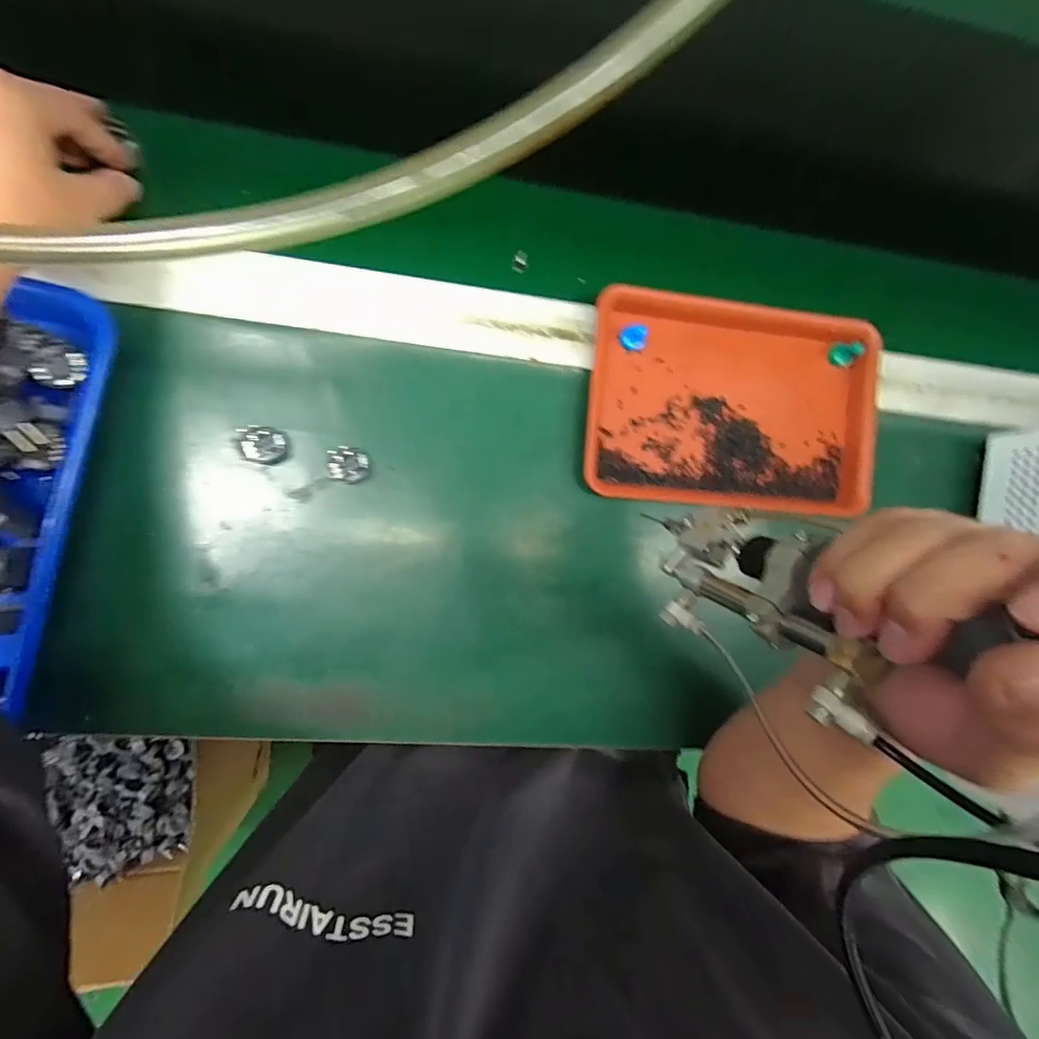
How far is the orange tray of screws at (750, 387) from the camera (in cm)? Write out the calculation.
Edge pixels: (587, 392), (876, 417)
True size ≈ 22.7 cm
Apparent size = √((876 - 587)² + (417 - 392)²) = 290 px
Focal length ≈ 490 px
Distance = focal length × true size / apparent size = 490 × 22.7 / 290 = 38.4 cm
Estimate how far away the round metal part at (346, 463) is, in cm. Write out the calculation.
Edge pixels: (326, 466), (371, 466)
True size ≈ 3.3 cm
Apparent size = 371 - 326 = 45 px
Distance = focal length × true size / apparent size = 490 × 3.3 / 45 = 35.9 cm
